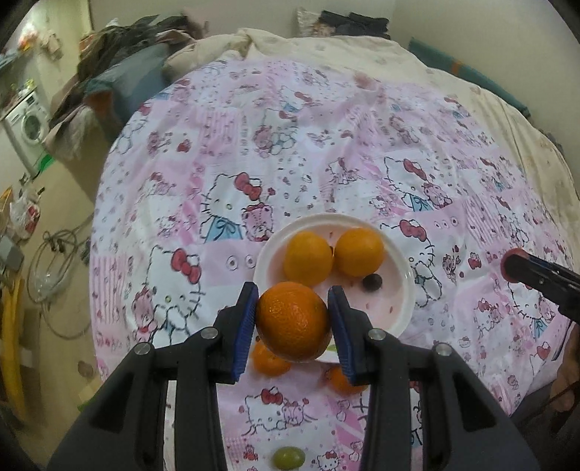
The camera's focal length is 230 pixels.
Q: how far away is pixel 289,113 from the camera in this shot
Options: 45.2 centimetres | 27.2 centimetres | 16.4 centimetres
A: 45.2 centimetres
Q: In this image, which is closer: pixel 243,123 or pixel 357,293?
Options: pixel 243,123 | pixel 357,293
A: pixel 357,293
Q: Depth estimate for pixel 245,74, please.
Options: 77.0 centimetres | 52.0 centimetres
A: 52.0 centimetres
Q: Depth reading at pixel 328,151?
Options: 83.5 centimetres | 40.1 centimetres | 9.3 centimetres | 19.3 centimetres
A: 40.1 centimetres
Q: Camera-to-pixel 287,55 range?
Options: 61.1 centimetres | 33.4 centimetres
A: 61.1 centimetres
